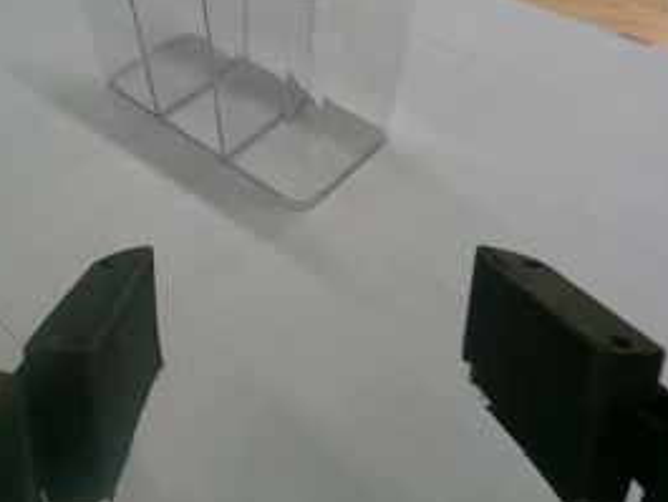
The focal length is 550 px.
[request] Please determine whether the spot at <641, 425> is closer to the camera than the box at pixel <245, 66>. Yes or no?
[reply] Yes.
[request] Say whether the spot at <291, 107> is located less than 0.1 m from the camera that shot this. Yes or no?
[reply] No.
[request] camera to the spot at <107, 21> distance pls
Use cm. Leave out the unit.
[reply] 21.4
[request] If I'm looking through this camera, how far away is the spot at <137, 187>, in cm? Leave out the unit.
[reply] 21.6
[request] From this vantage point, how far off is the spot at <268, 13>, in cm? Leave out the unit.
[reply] 16.6
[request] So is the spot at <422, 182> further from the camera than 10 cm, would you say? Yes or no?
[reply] Yes.
